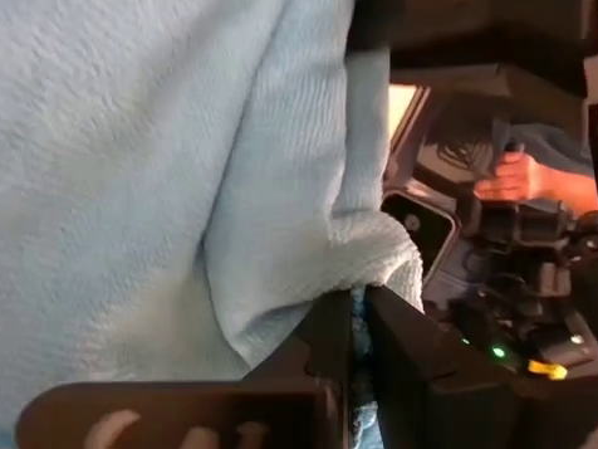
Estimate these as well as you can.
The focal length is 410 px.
The blue towel at (369,268) and the point at (278,126) are 4.1 centimeters apart.
The camera's distance to the point at (67,294) comes out to 8.3 centimeters.
The z-distance from the camera to the point at (153,298) is 9.7 centimeters.
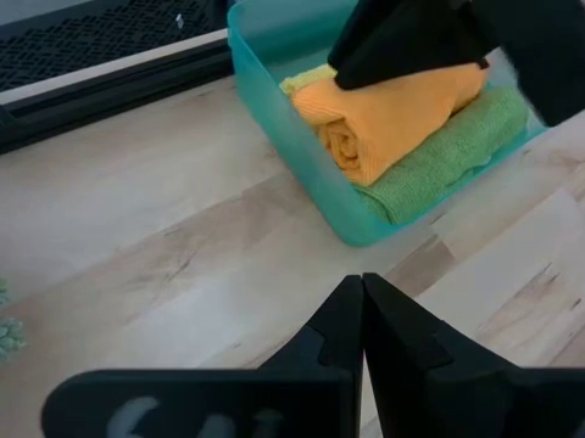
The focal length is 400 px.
The green towel at (460,153) and the rolled orange towel at (393,116) are 6.4 centimeters apart.
The camera's distance to the point at (180,318) comes out to 25.0 centimeters.
The z-distance from the camera to the point at (288,181) is 30.0 centimeters.
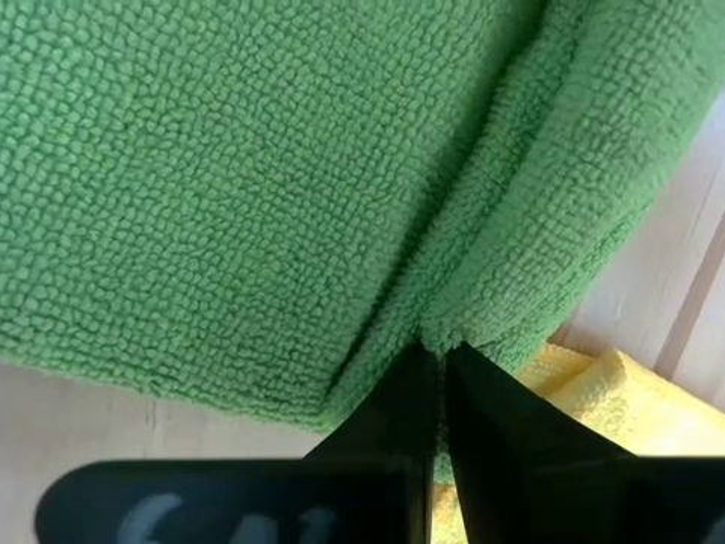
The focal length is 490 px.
The green towel at (429,327) and the point at (37,109) are 7.7 centimeters apart.
The camera's distance to the green towel at (429,327) comes out to 10.3 centimeters.
The z-distance from the camera to the point at (385,309) is 10.5 centimeters.
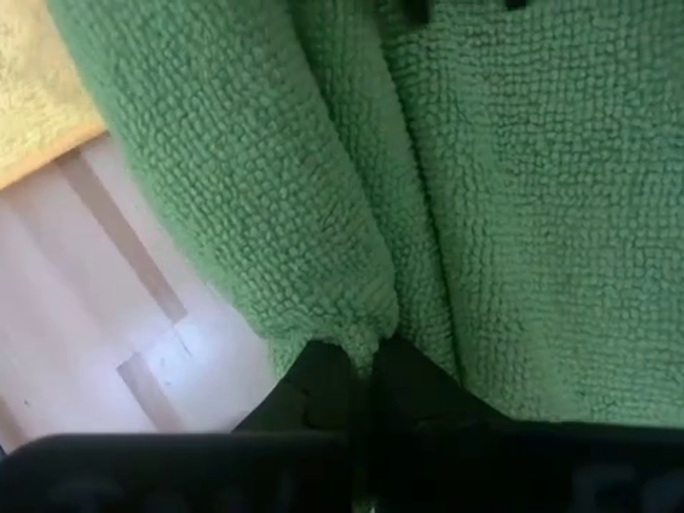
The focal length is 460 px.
The green towel at (332,308) and the point at (525,111) are 5.4 centimeters apart.
The camera's distance to the point at (190,63) comes out to 8.0 centimeters.
The z-distance from the camera to the point at (679,57) is 8.7 centimeters.
